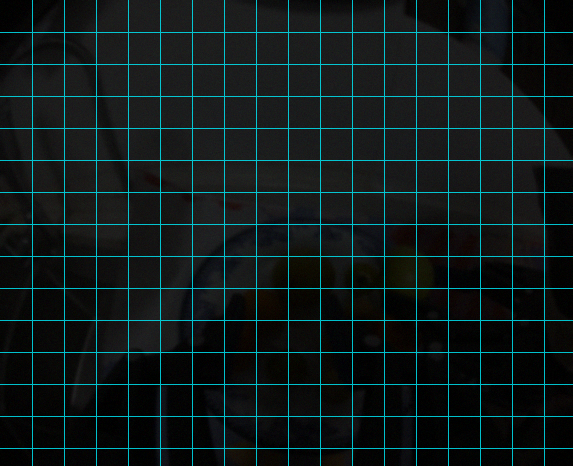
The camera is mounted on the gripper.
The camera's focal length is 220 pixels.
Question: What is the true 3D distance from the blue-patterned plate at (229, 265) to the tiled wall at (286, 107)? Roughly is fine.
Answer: 16cm

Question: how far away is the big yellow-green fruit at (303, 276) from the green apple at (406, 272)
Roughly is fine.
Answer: 8cm

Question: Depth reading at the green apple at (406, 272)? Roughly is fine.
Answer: 14cm

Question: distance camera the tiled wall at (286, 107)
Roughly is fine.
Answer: 18cm

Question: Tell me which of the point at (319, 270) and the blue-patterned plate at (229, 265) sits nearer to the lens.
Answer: the point at (319, 270)

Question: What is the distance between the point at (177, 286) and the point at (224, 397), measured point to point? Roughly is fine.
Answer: 12cm

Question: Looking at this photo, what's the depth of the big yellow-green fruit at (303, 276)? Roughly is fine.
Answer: 15cm

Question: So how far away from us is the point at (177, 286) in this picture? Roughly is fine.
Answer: 19cm

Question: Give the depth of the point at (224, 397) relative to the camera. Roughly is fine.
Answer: 12cm

